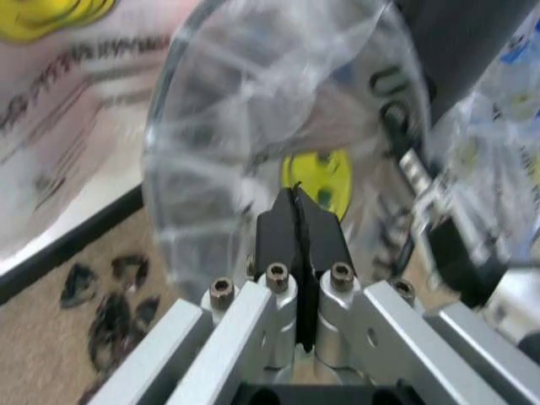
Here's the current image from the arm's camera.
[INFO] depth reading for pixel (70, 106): 308 mm
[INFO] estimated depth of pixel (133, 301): 503 mm
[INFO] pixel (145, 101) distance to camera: 368 mm
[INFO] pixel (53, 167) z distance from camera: 305 mm
